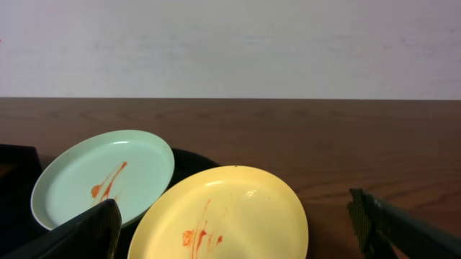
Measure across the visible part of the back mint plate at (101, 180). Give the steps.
Real size: about 19.5 cm
Opposite edges: (36, 182), (172, 176)
Size in the image = sqrt((172 - 36)^2 + (182 - 176)^2) = 136 px
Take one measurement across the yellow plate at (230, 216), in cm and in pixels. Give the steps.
Real size: about 17.9 cm
Opposite edges: (147, 212), (304, 212)
Size in the image = 304 - 147 = 157 px
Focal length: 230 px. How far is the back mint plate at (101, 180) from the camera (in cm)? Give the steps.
Distance from the camera = focal length * real size / size in the image = 230 * 19.5 / 136 = 33.0 cm
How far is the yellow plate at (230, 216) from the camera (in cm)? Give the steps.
Distance from the camera = focal length * real size / size in the image = 230 * 17.9 / 157 = 26.2 cm
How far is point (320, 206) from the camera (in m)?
0.318
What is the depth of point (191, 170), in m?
0.385
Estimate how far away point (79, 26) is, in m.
0.574
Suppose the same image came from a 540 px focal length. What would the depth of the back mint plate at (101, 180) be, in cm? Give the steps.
Distance from the camera = focal length * real size / size in the image = 540 * 19.5 / 136 = 77.4 cm
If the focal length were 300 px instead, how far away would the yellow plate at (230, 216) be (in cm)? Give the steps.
Distance from the camera = focal length * real size / size in the image = 300 * 17.9 / 157 = 34.2 cm
